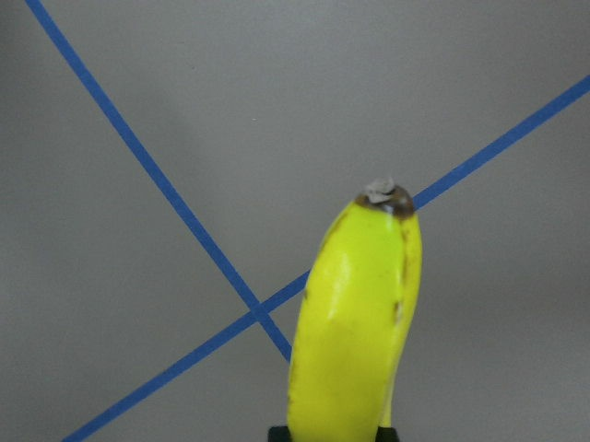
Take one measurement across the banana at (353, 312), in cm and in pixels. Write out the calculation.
Actual size: about 3.3 cm
Edges: (302, 302), (409, 324)
Size in pixels = sqrt((409 - 302)^2 + (324 - 302)^2) = 109 px
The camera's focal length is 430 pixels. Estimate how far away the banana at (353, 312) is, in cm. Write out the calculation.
Depth = focal length * actual size / size in pixels = 430 * 3.3 / 109 = 13.0 cm
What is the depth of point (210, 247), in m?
0.340
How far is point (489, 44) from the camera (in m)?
0.316
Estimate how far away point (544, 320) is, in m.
0.327
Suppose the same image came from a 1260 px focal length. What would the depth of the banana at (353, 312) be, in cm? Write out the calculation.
Depth = focal length * actual size / size in pixels = 1260 * 3.3 / 109 = 38.1 cm
